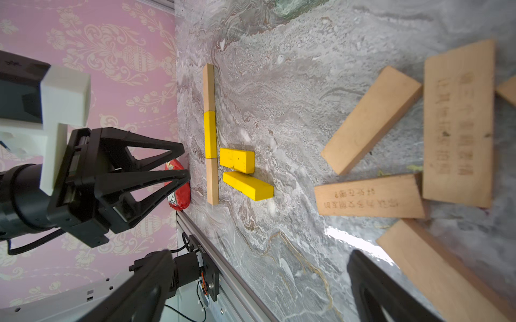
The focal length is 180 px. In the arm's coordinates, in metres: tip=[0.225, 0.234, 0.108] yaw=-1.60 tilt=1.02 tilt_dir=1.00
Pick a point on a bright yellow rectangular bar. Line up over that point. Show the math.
Bright yellow rectangular bar: pixel (210, 132)
Going straight down, the gripper lands at: (354, 222)
Gap right in the image ~ -0.282 m
Gap up in the image ~ 0.097 m
Image right, in the arm's axes = (cos(yaw), sin(yaw)) = (cos(-1.60), sin(-1.60)) = (-0.029, -1.000)
Image up, in the arm's axes = (-sin(yaw), cos(yaw)) = (1.000, -0.029)
Move = gap right * image right + gap up * image up = -0.282 * (-0.029, -1.000) + 0.097 * (1.000, -0.029) = (0.105, 0.279) m
New position = tip + move = (0.225, 0.234) + (0.105, 0.279) = (0.330, 0.513) m
Length of the move = sqrt(0.105**2 + 0.279**2) = 0.298 m
Lined up already (within 0.02 m)? 0.298 >= 0.02, so no
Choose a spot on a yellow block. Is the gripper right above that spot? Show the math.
Yellow block: pixel (258, 190)
Going straight down, the gripper lands at: (354, 222)
Gap right in the image ~ -0.101 m
Gap up in the image ~ 0.013 m
Image right, in the arm's axes = (cos(yaw), sin(yaw)) = (cos(-1.60), sin(-1.60)) = (-0.029, -1.000)
Image up, in the arm's axes = (-sin(yaw), cos(yaw)) = (1.000, -0.029)
Move = gap right * image right + gap up * image up = -0.101 * (-0.029, -1.000) + 0.013 * (1.000, -0.029) = (0.016, 0.101) m
New position = tip + move = (0.225, 0.234) + (0.016, 0.101) = (0.241, 0.335) m
Length of the move = sqrt(0.016**2 + 0.101**2) = 0.102 m
Lined up (within 0.02 m)? 0.102 >= 0.02, so no
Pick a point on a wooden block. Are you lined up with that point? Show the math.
Wooden block: pixel (393, 94)
Going straight down, the gripper lands at: (354, 222)
Gap right in the image ~ 0.032 m
Gap up in the image ~ 0.089 m
Image right, in the arm's axes = (cos(yaw), sin(yaw)) = (cos(-1.60), sin(-1.60)) = (-0.029, -1.000)
Image up, in the arm's axes = (-sin(yaw), cos(yaw)) = (1.000, -0.029)
Move = gap right * image right + gap up * image up = 0.032 * (-0.029, -1.000) + 0.089 * (1.000, -0.029) = (0.088, -0.035) m
New position = tip + move = (0.225, 0.234) + (0.088, -0.035) = (0.313, 0.199) m
Length of the move = sqrt(0.088**2 + (-0.035)**2) = 0.095 m
Lined up (within 0.02 m)? 0.095 >= 0.02, so no
